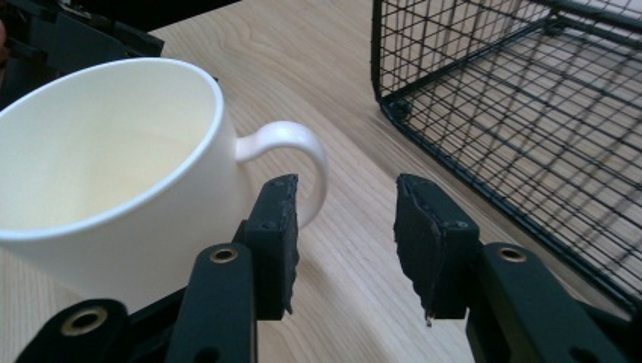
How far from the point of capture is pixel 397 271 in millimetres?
158

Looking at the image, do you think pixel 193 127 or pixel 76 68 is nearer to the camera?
pixel 193 127

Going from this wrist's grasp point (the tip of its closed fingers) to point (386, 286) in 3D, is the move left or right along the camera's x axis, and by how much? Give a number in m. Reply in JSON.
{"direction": "right", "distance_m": 0.023}

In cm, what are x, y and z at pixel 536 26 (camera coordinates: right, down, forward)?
(18.4, -13.3, 27.7)

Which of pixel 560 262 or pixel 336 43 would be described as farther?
pixel 336 43

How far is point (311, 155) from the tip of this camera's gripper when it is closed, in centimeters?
2.3

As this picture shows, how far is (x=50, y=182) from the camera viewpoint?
12.2 cm

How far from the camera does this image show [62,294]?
16.5 cm

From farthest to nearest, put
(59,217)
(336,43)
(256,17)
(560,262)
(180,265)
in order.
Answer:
(256,17) → (336,43) → (560,262) → (59,217) → (180,265)

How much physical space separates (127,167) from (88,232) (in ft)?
0.223

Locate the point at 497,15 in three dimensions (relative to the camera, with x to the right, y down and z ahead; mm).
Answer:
(166, -155, 304)

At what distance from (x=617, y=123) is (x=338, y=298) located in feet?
0.674

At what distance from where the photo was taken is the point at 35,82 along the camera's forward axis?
19.0 cm

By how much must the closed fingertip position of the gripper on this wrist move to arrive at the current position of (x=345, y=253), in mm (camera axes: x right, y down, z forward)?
(4, 28, 55)

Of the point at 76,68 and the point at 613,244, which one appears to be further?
the point at 76,68

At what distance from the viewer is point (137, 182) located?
0.469 feet

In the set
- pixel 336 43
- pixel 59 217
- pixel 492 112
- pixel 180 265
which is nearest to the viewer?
pixel 180 265

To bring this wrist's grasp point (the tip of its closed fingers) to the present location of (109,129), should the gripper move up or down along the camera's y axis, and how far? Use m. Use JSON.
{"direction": "up", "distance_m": 0.030}

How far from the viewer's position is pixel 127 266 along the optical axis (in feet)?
0.310

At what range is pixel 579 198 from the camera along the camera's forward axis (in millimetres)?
174

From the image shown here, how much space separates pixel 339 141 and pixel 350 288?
0.099 m

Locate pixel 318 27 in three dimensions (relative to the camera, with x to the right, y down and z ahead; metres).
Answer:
(-0.001, -0.150, 0.318)

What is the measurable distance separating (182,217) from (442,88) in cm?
21.1

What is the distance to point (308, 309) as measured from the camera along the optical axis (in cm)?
15.1

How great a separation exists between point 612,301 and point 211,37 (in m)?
0.357

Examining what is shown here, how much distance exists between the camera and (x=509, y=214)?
16.8cm
